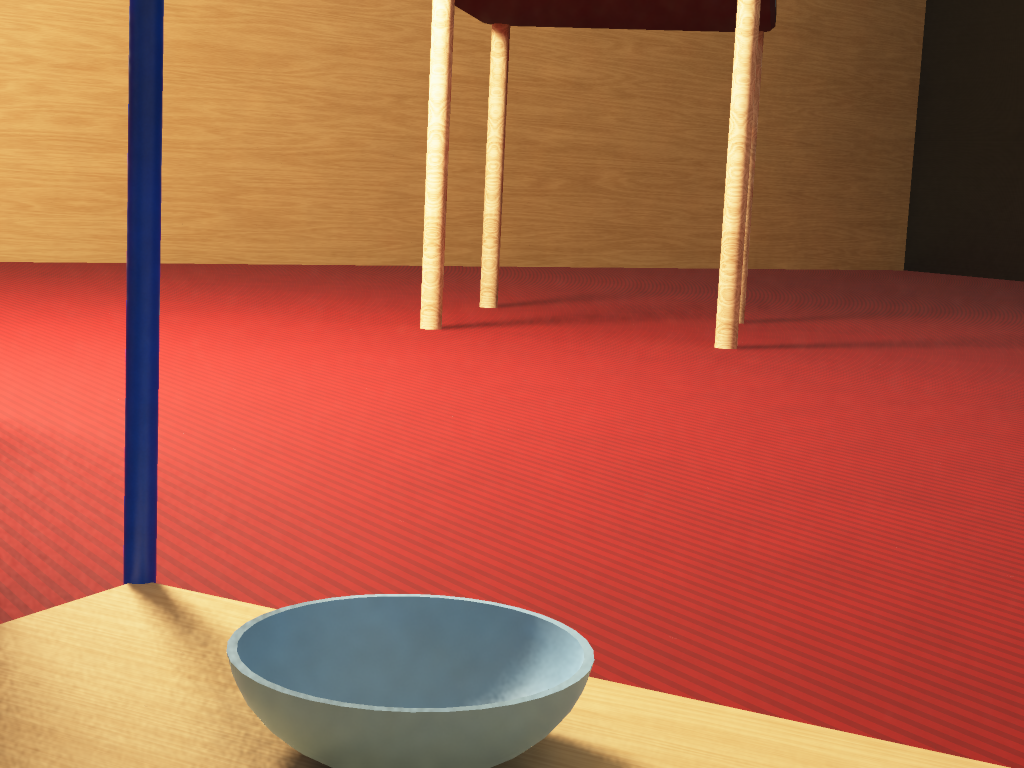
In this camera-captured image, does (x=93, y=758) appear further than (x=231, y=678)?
No

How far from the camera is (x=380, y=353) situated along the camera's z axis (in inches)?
61.48

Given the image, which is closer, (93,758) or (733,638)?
(93,758)

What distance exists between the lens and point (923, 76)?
13.486 ft

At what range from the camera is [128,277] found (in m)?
0.580

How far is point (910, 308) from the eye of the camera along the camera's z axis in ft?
8.651

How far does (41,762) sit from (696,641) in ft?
0.939

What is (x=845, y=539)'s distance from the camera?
79.9 cm

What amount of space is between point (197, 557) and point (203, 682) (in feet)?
0.722

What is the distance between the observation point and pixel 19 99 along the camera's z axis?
8.889ft

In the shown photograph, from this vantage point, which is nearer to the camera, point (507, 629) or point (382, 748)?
point (382, 748)

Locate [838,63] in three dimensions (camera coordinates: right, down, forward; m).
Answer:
(0.897, -0.881, 3.928)

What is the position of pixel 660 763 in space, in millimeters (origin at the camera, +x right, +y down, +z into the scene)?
(45, 115, 433)

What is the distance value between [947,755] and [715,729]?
73 millimetres

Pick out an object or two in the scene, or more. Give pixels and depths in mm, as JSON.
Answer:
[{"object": "bowl", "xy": [409, 673], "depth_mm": 472}]

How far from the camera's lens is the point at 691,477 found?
0.955 metres

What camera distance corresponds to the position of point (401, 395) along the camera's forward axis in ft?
4.136

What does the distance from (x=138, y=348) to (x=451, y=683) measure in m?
0.207
